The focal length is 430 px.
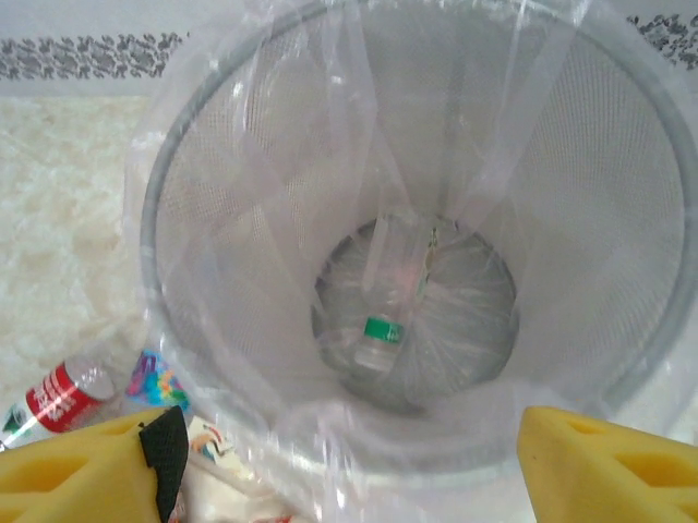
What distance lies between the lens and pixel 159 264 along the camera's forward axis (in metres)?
0.214

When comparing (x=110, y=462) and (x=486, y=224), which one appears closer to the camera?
(x=110, y=462)

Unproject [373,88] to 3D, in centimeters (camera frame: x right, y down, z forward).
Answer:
(1.7, -12.5, 30.1)

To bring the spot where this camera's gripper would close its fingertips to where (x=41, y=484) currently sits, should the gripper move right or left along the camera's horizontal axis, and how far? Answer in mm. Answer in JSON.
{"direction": "left", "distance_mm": 52}

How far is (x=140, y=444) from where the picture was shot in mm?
75

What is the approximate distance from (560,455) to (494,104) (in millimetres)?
261

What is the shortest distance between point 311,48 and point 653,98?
0.610 feet

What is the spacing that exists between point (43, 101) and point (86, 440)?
2.591 feet

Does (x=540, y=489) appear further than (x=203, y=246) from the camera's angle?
No

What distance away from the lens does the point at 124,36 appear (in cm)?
53.0

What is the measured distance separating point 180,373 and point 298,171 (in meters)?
0.189

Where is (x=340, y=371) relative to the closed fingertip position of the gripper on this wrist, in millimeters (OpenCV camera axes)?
(-9, 74, 354)

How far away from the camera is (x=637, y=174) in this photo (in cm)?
21.3

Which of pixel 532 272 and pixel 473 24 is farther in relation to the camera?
pixel 532 272

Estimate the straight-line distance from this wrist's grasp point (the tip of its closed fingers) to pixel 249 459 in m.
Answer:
0.094

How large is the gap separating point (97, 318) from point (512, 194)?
0.493 m

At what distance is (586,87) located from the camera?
229mm

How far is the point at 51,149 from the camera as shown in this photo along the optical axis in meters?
0.630

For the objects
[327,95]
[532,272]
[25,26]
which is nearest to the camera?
[327,95]

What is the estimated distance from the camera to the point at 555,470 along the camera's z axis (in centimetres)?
7.8

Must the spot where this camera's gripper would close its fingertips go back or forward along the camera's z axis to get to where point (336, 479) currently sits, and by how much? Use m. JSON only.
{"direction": "forward", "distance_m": 0.062}

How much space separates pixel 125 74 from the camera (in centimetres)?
59.7

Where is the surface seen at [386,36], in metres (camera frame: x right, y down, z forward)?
(0.023, -0.142, 0.264)

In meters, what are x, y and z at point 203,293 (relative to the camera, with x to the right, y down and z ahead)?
(-0.080, 0.015, 0.235)

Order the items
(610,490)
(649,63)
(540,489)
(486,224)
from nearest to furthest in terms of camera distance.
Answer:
(610,490) < (540,489) < (649,63) < (486,224)

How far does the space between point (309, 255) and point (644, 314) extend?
0.301 m

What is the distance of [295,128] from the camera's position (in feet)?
0.978
